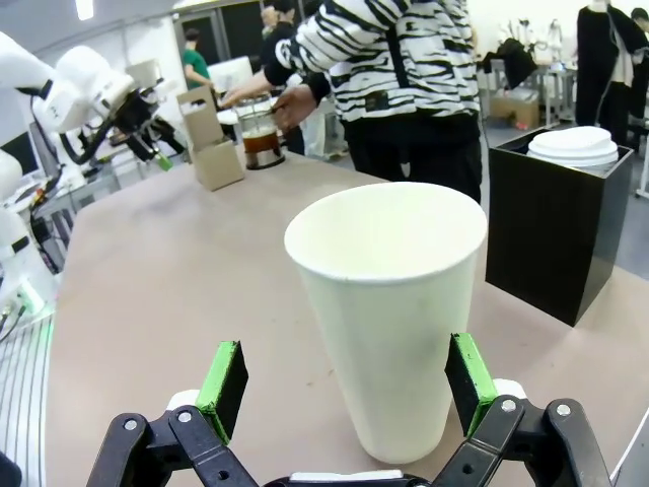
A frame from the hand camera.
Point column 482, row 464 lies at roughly 0.07 m from the camera.
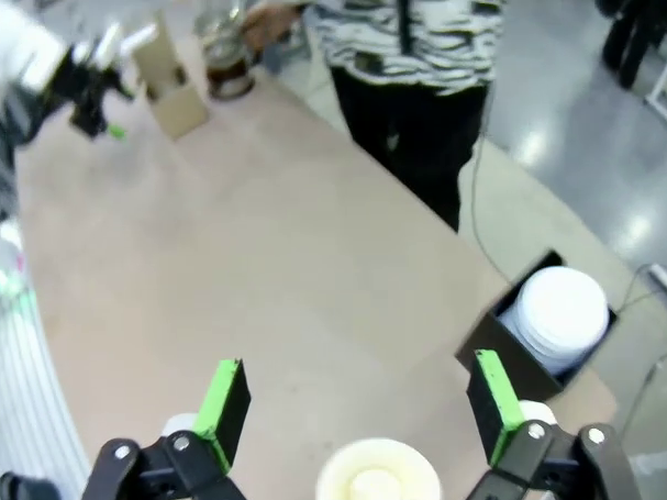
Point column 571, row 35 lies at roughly 2.65 m from the camera.
